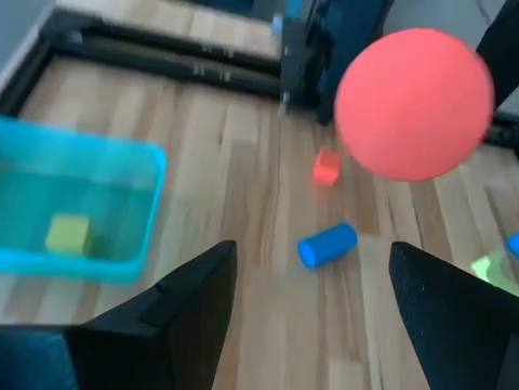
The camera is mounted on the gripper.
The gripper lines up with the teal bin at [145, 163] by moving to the left.
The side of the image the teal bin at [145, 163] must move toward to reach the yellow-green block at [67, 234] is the left.
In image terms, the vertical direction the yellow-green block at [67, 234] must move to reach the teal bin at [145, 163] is up.
